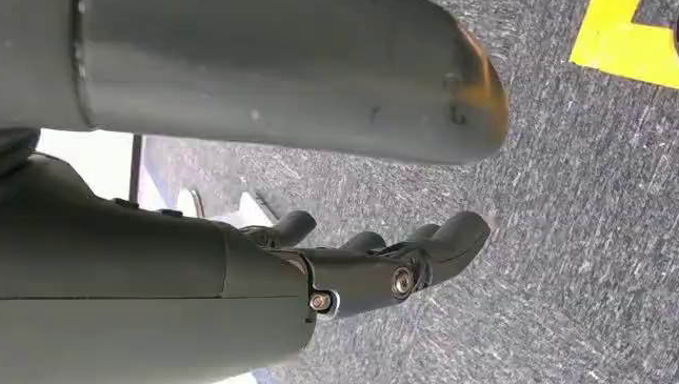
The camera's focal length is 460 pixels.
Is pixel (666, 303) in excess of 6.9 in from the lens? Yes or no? Yes
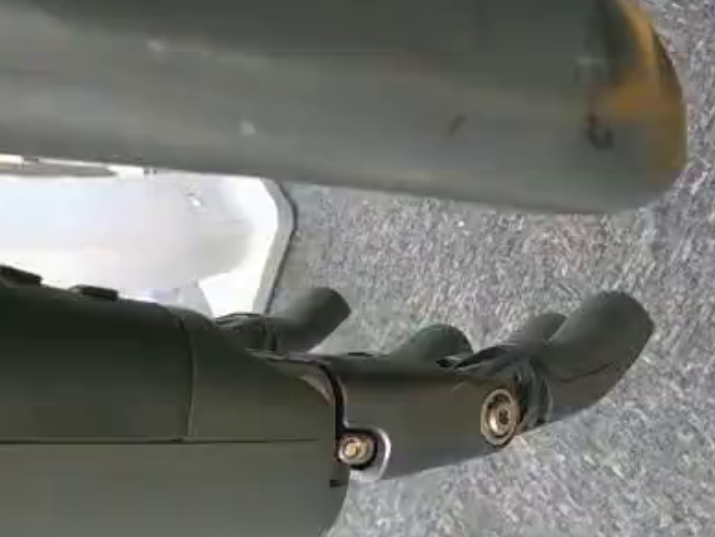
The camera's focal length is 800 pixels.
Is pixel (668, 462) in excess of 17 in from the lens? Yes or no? Yes
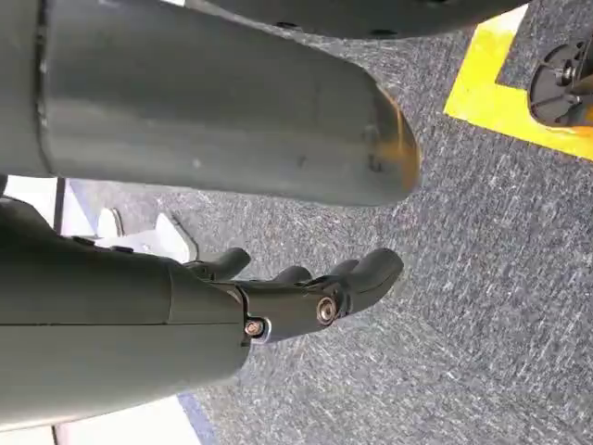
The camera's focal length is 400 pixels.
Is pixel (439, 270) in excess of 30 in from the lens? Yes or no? No
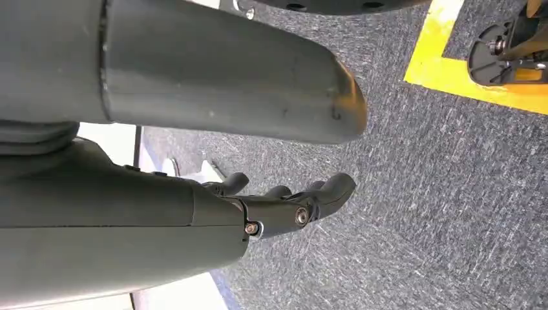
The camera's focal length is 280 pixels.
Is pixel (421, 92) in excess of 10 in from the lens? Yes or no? Yes
